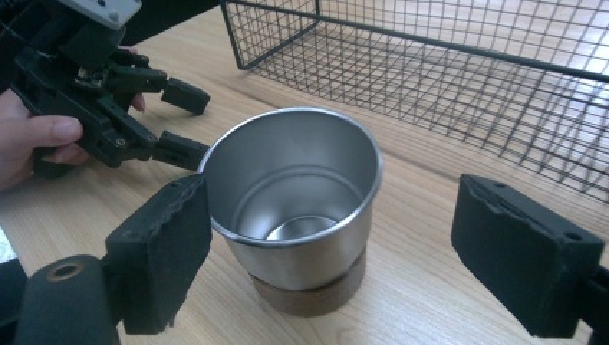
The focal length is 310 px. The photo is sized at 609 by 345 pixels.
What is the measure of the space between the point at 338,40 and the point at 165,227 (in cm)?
36.9

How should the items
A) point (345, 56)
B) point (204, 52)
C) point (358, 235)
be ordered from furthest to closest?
point (204, 52)
point (345, 56)
point (358, 235)

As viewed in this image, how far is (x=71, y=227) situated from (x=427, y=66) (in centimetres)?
34.8

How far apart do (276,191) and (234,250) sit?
0.065 meters

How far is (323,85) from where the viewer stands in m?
0.319

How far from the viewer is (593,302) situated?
0.200ft

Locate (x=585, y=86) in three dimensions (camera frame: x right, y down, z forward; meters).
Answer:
(0.244, -0.074, 0.267)

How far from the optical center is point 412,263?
18.0 centimetres

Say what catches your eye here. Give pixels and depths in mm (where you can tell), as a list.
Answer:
- cup [295, 209]: 195 mm
- wire basket [430, 79]

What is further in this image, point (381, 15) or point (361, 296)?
point (381, 15)

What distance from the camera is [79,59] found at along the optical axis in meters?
0.199

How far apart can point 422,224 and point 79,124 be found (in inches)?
9.01

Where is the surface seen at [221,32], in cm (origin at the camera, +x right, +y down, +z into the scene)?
(-12.0, -20.7, 45.7)

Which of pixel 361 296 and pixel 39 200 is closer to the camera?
pixel 361 296

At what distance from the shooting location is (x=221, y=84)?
0.350 meters

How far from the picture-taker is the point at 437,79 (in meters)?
0.296

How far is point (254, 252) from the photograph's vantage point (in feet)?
0.368

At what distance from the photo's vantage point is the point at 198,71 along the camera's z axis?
379mm
